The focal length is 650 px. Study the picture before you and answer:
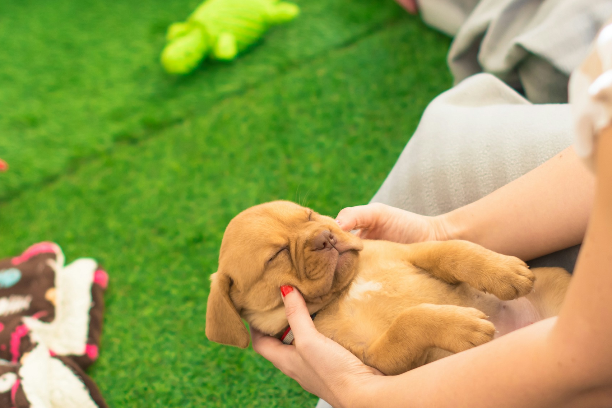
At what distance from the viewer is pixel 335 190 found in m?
2.52

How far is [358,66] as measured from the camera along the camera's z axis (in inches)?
116

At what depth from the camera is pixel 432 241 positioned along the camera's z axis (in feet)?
5.71

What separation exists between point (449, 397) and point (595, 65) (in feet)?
2.29

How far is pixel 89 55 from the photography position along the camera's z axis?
11.4ft

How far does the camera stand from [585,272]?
869 millimetres

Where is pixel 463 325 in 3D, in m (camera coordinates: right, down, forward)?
(0.34, 0.26, 1.41)

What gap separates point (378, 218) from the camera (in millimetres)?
1844

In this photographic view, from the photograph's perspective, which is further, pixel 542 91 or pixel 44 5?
pixel 44 5

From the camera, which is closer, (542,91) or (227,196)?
(542,91)

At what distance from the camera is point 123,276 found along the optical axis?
2.55 metres

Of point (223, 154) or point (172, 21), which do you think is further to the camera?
point (172, 21)

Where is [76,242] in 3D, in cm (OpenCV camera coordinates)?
(-94, 16, 270)

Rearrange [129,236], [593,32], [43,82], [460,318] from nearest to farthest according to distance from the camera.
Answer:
[460,318] → [593,32] → [129,236] → [43,82]

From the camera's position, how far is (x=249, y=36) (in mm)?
3136

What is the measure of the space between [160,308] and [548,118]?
1481 mm

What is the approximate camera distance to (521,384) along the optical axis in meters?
1.07

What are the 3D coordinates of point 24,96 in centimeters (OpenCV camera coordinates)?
(-145, -56, 340)

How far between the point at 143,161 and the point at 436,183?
1.47 m

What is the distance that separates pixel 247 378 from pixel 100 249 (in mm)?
913

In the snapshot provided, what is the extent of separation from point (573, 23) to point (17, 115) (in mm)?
2608

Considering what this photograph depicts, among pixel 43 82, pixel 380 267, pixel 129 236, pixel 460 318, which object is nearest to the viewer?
pixel 460 318

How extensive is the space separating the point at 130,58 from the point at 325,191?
1.50m
